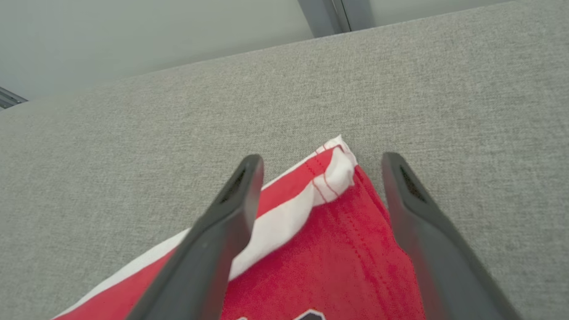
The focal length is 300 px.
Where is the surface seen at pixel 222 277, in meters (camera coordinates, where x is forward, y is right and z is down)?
(0.076, -0.015, 0.028)

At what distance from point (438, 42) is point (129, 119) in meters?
0.23

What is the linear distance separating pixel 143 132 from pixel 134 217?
0.07 metres

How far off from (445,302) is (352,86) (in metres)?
0.14

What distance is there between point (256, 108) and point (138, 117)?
0.347 feet

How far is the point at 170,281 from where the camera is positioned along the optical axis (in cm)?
6.6

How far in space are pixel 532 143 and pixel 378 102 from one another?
0.07 meters

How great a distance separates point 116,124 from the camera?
253 mm

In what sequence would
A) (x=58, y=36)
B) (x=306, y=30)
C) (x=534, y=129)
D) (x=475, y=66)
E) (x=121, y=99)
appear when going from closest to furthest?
(x=534, y=129), (x=475, y=66), (x=121, y=99), (x=306, y=30), (x=58, y=36)

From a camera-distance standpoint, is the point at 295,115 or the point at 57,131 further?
the point at 57,131

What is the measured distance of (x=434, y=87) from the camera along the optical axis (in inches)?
6.21

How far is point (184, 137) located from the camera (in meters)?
0.21

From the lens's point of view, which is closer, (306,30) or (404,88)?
(404,88)

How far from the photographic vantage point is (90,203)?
0.22 m

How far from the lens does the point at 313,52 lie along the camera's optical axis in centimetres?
21.0

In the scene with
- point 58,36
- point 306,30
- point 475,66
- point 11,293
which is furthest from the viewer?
point 58,36

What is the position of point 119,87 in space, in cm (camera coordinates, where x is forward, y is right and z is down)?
(28.6, -15.0, -6.7)

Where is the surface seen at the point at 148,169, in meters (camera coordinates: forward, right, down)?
(0.210, -0.089, 0.006)

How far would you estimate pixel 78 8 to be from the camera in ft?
1.92

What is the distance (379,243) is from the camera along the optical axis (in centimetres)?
13.1

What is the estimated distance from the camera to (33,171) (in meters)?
0.27

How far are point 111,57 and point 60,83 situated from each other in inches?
10.66

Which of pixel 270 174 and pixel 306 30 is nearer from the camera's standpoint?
pixel 270 174
